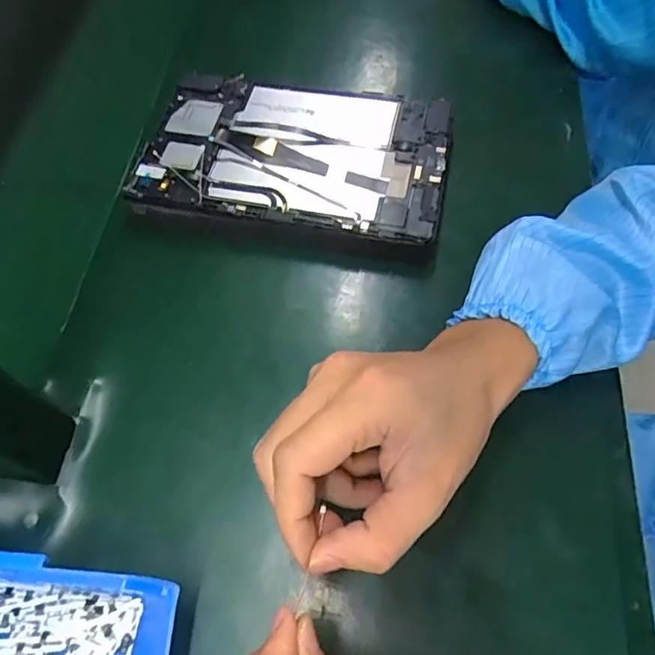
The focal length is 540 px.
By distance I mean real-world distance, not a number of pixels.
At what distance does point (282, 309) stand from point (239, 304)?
1.24 inches

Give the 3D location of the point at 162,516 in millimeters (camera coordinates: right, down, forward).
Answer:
(-101, 116, 330)

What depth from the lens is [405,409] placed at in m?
0.21

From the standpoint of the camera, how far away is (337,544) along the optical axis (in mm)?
219

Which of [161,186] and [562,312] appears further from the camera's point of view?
[161,186]

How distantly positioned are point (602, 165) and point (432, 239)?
55.2 cm

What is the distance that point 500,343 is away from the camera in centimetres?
27.5

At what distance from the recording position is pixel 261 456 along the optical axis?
23.0 centimetres

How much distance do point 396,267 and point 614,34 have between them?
284mm

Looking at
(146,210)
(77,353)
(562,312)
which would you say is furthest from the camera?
(146,210)

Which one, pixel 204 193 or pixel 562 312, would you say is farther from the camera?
pixel 204 193

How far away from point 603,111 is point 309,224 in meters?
0.48

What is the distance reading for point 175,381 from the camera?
372 millimetres

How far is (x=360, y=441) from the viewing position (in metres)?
0.22

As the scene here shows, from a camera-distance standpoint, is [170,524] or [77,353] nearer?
[170,524]

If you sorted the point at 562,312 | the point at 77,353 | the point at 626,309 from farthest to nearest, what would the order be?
the point at 77,353
the point at 626,309
the point at 562,312

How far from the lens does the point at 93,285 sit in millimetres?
402

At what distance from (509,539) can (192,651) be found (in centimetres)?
18.8

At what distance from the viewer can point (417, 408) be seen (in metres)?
0.22

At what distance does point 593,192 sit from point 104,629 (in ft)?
1.34

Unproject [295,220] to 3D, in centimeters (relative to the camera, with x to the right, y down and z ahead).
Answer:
(-2.4, -7.9, 40.0)

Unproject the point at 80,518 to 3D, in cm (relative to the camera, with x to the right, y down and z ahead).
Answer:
(-14.9, 11.6, 32.6)

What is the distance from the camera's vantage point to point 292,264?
406mm
